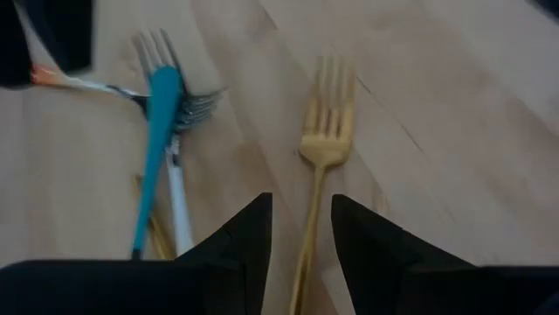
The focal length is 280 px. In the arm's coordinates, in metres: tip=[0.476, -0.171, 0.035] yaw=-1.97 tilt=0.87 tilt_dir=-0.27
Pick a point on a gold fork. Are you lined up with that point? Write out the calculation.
Gold fork: pixel (325, 145)
Where the gripper would land if lowered vertically: (312, 230)
Offset right in the image ≈ 0.010 m
Offset up in the image ≈ 0.044 m
Image right, in the arm's axes = (cos(yaw), sin(yaw)) = (cos(-1.97), sin(-1.97)) = (-0.389, -0.921)
Image up, in the arm's axes = (-sin(yaw), cos(yaw)) = (0.921, -0.389)
Move = offset right * image right + offset up * image up = 0.010 * (-0.389, -0.921) + 0.044 * (0.921, -0.389) = (0.037, -0.026) m
New position = tip + move = (0.476, -0.171) + (0.037, -0.026) = (0.513, -0.197) m
Distance to move = sqrt(0.037^2 + (-0.026)^2) = 0.045 m
Lined up (within 0.02 m)? 0.045 >= 0.02, so no
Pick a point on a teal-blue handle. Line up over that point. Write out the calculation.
Teal-blue handle: pixel (163, 100)
Where the gripper would land if lowered vertically: (312, 230)
Offset right in the image ≈ -0.086 m
Offset up in the image ≈ 0.080 m
Image right, in the arm's axes = (cos(yaw), sin(yaw)) = (cos(-1.97), sin(-1.97)) = (-0.389, -0.921)
Image up, in the arm's axes = (-sin(yaw), cos(yaw)) = (0.921, -0.389)
Move = offset right * image right + offset up * image up = -0.086 * (-0.389, -0.921) + 0.080 * (0.921, -0.389) = (0.107, 0.048) m
New position = tip + move = (0.476, -0.171) + (0.107, 0.048) = (0.583, -0.123) m
Distance to move = sqrt(0.107^2 + 0.048^2) = 0.117 m
Lined up before the move (within 0.02 m)? 0.117 >= 0.02, so no
